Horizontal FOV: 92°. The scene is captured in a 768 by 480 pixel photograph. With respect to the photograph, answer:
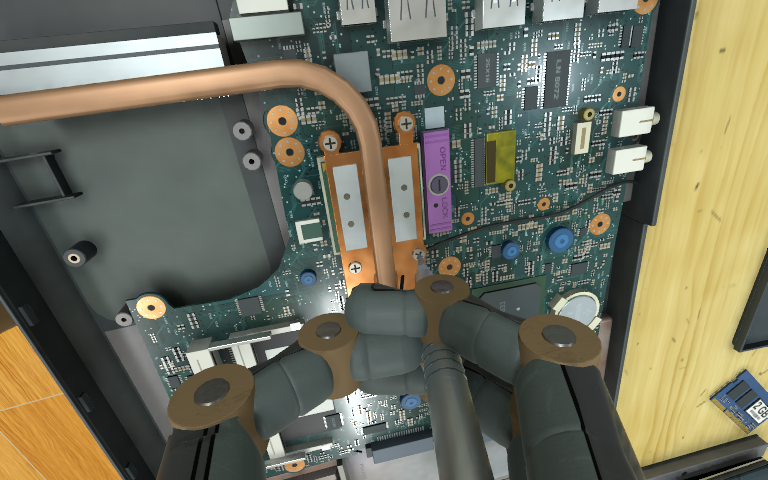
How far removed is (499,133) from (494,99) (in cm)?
1.2

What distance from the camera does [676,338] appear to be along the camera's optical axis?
0.22 metres

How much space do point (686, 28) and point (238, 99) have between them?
0.514 feet

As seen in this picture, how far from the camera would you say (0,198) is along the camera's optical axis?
0.404 ft

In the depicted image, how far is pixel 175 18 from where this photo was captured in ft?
0.38

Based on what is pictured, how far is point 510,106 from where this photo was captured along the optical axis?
0.14 metres

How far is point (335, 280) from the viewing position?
0.15m

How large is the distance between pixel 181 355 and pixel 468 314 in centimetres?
12.6

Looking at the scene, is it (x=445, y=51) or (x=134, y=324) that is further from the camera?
(x=134, y=324)

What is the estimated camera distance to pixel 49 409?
1008mm

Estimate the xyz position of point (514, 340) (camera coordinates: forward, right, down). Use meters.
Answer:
(0.074, 0.026, 0.020)

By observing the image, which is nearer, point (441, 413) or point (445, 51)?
point (441, 413)

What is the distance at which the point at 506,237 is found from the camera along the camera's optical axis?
159 millimetres

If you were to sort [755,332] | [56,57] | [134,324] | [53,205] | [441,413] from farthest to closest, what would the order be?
[755,332] → [134,324] → [53,205] → [56,57] → [441,413]

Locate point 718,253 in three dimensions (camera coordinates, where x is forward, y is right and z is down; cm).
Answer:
(20.2, 18.1, 0.7)

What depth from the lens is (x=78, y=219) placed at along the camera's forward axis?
13.4cm

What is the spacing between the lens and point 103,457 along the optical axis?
1.10 m

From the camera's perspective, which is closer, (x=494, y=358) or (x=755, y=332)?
(x=494, y=358)

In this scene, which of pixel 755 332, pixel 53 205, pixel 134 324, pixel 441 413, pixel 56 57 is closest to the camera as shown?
pixel 441 413

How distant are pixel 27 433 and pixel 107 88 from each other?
1413mm

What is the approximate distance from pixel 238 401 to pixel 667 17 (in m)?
0.18

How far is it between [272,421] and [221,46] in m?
0.11

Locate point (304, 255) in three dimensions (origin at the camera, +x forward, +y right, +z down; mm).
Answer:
(145, -31, 6)
